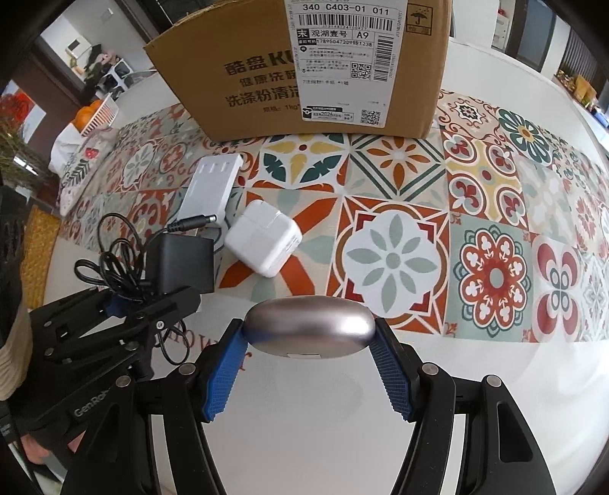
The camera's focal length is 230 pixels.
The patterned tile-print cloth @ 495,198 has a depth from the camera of 6 in.
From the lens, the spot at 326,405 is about 6 in away.
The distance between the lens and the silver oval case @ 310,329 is 4 in.
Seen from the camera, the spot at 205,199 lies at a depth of 8 in.
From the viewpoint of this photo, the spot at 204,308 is 7 in away.
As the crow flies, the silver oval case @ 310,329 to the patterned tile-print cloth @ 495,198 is 8 in.
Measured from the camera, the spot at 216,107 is 7 in away.
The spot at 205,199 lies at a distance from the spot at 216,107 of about 4 in.
